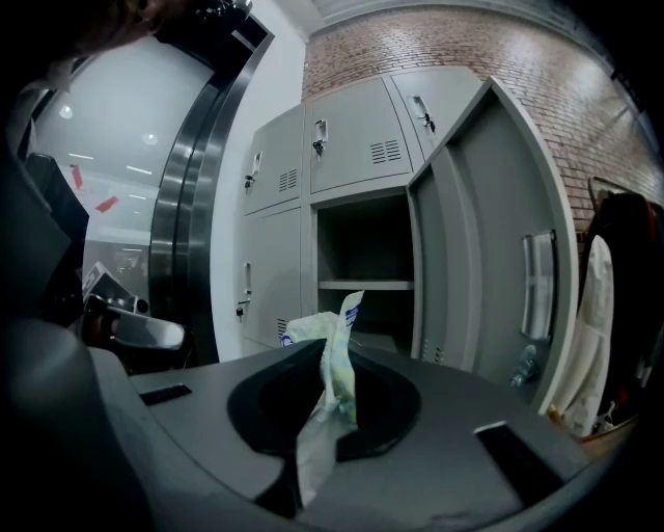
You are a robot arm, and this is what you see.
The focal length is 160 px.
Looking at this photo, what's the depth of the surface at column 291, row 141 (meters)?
0.453
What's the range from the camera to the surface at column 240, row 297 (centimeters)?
52.7
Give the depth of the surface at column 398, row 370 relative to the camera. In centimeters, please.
6.1
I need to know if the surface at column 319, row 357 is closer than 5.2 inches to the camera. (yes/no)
yes
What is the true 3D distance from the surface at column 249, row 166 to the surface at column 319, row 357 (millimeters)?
728
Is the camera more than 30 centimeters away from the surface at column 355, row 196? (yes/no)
yes
